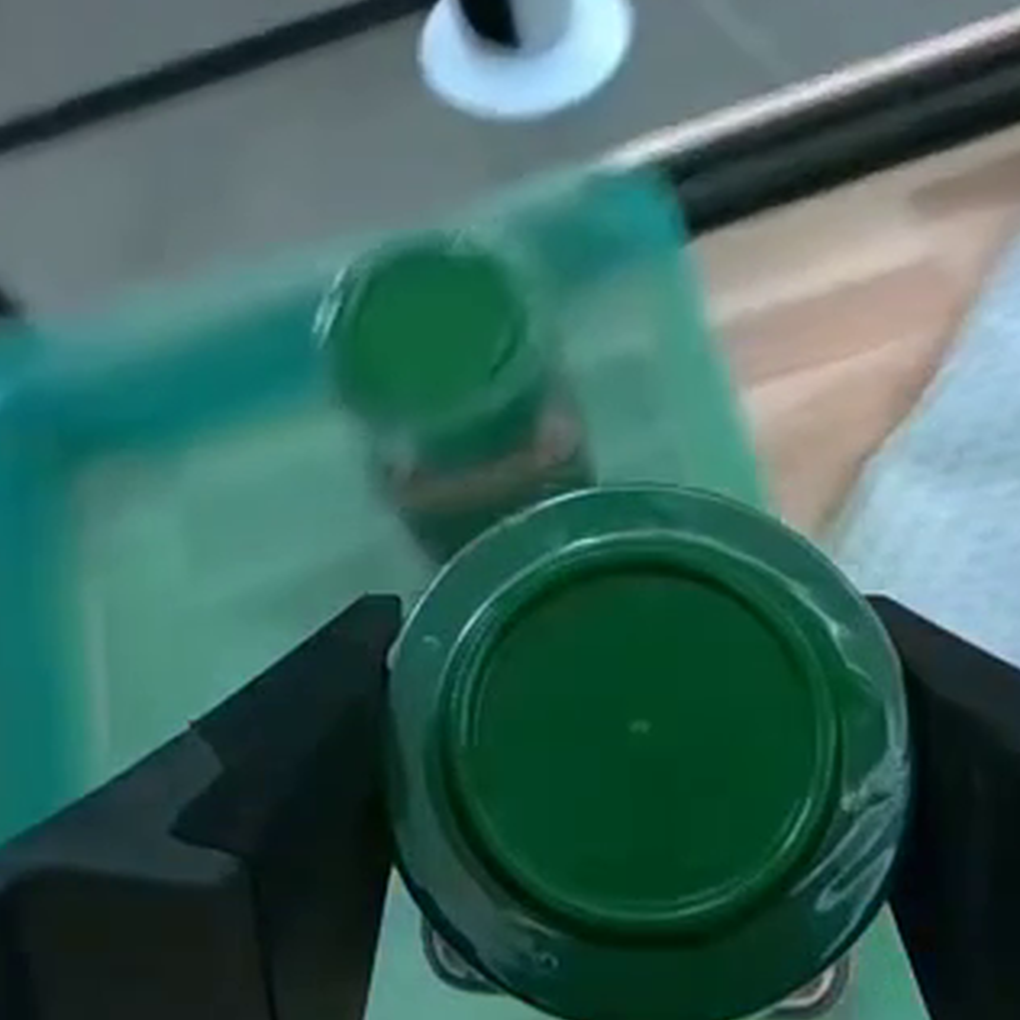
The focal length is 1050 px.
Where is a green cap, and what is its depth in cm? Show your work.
Position in the image: (640, 727)
Edges: (447, 745), (837, 745)
Size in pixels = 837 - 447 = 390 px
Physical size ≈ 3.2 cm
Depth = focal length · physical size / size in pixels = 1050 · 3.2 / 390 = 8.6 cm
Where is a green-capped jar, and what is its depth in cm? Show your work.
Position in the image: (440, 350)
Edges: (365, 427), (551, 337)
Size in pixels = √((551 - 365)² + (427 - 337)²) = 207 px
Physical size ≈ 3.7 cm
Depth = focal length · physical size / size in pixels = 1050 · 3.7 / 207 = 18.8 cm
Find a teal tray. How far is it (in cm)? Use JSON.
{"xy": [153, 524], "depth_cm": 30.5}
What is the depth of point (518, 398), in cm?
18.6
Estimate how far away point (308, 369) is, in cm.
30.0
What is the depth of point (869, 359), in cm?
29.4
